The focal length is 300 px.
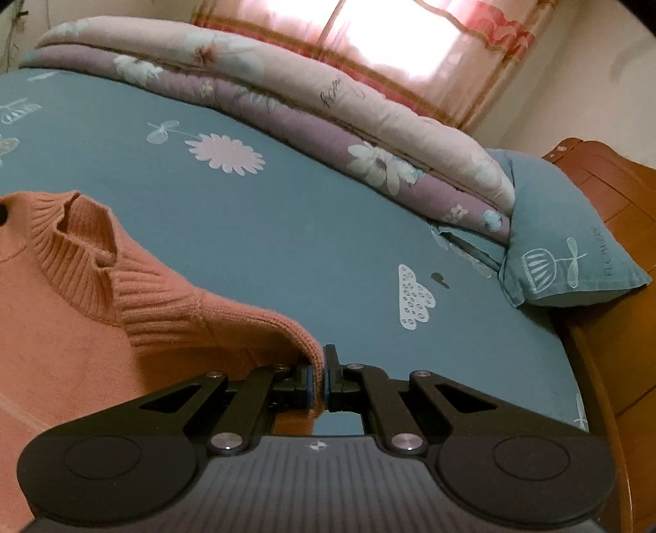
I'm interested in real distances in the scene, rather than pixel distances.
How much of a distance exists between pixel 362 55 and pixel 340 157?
1.547 metres

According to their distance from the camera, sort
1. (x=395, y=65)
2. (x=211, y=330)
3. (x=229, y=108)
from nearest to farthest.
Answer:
(x=211, y=330) < (x=229, y=108) < (x=395, y=65)

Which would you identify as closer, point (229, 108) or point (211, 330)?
point (211, 330)

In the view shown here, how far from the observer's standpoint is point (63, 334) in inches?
5.92

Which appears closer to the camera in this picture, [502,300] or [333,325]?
[333,325]

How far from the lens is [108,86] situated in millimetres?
533

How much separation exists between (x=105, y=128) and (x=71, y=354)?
46.6cm

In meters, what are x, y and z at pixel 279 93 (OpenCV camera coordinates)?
(-0.087, -0.426, 0.595)

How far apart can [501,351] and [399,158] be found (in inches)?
18.15

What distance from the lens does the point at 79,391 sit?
0.445 ft

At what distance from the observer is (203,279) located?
0.291m

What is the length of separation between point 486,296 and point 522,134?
1.653 meters

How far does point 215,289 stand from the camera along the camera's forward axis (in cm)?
28.9

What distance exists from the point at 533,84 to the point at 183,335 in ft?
7.925

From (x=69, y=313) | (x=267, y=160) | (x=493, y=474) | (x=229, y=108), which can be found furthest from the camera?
(x=229, y=108)

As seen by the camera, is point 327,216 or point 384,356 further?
point 327,216

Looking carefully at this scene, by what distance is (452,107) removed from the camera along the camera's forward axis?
1642 mm

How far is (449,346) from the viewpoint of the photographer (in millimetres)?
384

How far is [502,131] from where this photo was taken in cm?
166.0

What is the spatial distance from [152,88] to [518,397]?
1.019 m

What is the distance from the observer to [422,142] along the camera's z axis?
0.612 meters

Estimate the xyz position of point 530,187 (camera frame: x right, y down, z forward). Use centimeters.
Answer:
(56.1, -25.1, 63.9)

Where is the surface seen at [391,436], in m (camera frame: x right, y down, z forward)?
(0.016, 0.032, 0.058)
